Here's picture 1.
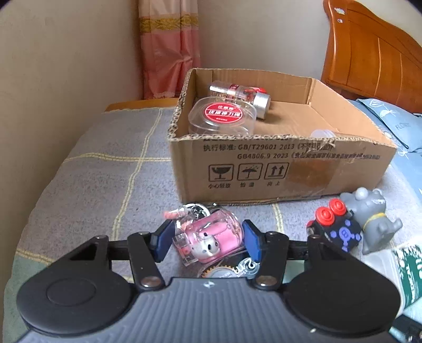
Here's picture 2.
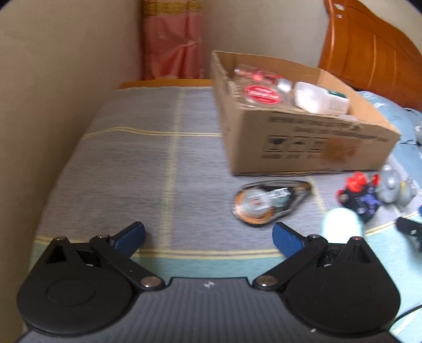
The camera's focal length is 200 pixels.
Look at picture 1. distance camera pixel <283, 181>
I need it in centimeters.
Roughly 17.4cm.
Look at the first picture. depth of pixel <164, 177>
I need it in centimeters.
Roughly 22.1cm.
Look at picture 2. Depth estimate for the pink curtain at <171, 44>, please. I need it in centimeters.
Roughly 62.1cm.
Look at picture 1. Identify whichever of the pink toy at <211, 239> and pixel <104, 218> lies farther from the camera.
Pixel <104, 218>.
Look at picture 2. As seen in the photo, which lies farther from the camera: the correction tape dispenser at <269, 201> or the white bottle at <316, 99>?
The white bottle.
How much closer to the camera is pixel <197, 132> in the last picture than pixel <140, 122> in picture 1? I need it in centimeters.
6.1cm.
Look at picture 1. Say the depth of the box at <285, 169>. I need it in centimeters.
Roughly 16.3cm.
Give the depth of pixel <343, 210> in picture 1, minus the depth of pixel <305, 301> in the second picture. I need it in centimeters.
10.9cm.
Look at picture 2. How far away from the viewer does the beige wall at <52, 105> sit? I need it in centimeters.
Roughly 21.7cm.
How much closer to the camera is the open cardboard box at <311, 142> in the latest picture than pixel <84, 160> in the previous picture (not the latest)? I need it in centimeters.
6.3cm.
